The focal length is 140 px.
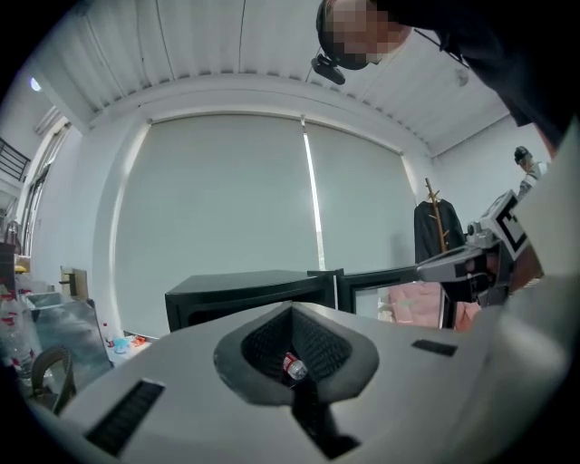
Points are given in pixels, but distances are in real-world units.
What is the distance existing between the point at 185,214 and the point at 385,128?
2639mm

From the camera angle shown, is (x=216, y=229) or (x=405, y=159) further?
(x=405, y=159)

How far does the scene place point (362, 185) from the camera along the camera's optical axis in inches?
53.79

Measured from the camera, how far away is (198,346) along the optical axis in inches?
1.74

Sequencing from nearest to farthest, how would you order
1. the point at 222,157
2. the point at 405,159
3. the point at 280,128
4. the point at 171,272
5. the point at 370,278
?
1. the point at 370,278
2. the point at 171,272
3. the point at 222,157
4. the point at 280,128
5. the point at 405,159

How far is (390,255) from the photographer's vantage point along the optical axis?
131.0cm

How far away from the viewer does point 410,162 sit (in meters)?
1.681

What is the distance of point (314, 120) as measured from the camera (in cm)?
134.2

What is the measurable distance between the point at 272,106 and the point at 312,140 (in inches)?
22.82

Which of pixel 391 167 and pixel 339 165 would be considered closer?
pixel 339 165

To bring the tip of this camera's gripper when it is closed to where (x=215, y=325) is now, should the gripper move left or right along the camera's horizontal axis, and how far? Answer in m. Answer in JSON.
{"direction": "left", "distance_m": 0.051}

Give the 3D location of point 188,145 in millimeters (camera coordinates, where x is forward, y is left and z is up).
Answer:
(982, 966, 826)

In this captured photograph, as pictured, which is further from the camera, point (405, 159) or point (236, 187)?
point (405, 159)

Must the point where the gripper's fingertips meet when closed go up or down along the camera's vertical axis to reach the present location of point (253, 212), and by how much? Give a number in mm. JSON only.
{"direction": "up", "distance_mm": 209}

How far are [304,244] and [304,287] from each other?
0.760 meters

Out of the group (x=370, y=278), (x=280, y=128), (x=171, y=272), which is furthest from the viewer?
(x=280, y=128)

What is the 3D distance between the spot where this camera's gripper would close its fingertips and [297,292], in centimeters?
22.3

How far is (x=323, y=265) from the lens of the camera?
1093mm

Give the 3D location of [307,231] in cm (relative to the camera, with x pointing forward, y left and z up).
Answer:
(110.4, -14.0, 0.9)

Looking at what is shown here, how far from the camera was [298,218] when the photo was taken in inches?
43.49

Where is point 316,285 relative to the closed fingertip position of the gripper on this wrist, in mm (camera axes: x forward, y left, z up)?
(231, -61, -86)

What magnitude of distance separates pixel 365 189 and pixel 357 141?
74.2 centimetres

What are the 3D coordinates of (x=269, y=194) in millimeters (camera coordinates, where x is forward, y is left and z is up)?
(1082, 169, 312)

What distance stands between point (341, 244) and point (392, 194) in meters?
1.115

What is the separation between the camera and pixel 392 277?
0.298 metres

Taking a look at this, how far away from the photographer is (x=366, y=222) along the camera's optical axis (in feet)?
4.221

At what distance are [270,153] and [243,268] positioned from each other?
3.370 feet
